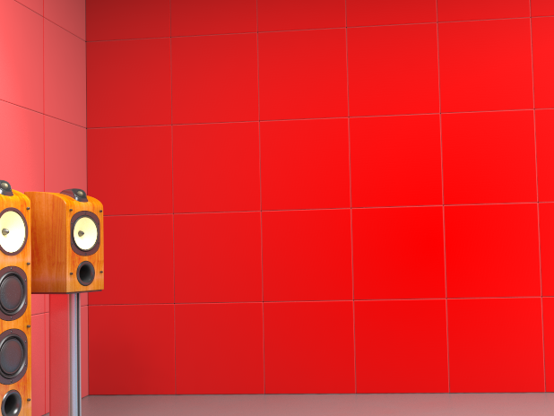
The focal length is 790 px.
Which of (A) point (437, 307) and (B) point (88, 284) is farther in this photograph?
(A) point (437, 307)

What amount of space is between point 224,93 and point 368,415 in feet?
6.32

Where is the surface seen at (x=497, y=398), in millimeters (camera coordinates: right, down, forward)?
(1123, 970, 3974)

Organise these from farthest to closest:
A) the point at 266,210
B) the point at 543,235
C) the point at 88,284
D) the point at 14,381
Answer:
1. the point at 266,210
2. the point at 543,235
3. the point at 88,284
4. the point at 14,381

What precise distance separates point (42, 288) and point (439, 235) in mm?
2047

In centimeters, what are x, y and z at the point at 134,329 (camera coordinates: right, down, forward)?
(-79, 68, 452)

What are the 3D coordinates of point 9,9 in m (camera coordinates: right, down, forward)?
(-1.25, -0.93, 3.84)

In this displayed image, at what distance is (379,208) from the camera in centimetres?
428

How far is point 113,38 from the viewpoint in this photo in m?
4.62

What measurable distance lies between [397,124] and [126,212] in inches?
62.8

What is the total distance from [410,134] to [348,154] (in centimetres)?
35

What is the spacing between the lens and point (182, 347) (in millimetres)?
4464

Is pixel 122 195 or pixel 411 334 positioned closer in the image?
pixel 411 334

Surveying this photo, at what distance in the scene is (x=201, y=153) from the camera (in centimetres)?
449

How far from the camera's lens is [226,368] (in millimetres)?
4408

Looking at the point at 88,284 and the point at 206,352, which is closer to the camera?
the point at 88,284

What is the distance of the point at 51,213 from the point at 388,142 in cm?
187

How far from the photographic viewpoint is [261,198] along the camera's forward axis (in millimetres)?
4413

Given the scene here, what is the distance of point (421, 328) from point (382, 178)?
32.8 inches

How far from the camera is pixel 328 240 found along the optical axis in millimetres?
4331

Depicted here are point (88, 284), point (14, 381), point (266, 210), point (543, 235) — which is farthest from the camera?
point (266, 210)

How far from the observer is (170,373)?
176 inches

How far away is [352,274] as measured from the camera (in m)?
4.30
